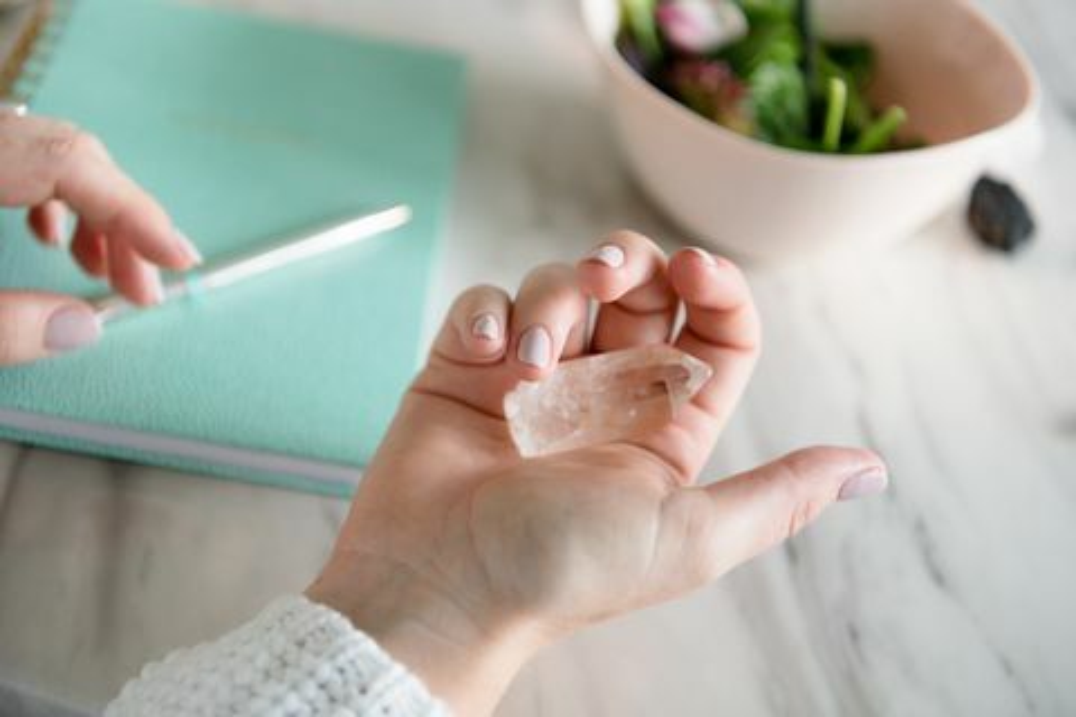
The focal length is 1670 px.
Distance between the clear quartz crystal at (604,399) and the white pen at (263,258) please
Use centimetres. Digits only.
14.4
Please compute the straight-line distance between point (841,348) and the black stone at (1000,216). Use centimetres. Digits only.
9.6
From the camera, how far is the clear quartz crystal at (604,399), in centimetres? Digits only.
52.3
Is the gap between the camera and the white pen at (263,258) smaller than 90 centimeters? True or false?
True
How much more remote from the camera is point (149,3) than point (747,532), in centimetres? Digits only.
20.4
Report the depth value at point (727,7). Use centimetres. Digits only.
66.3
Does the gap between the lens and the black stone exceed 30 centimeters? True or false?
True
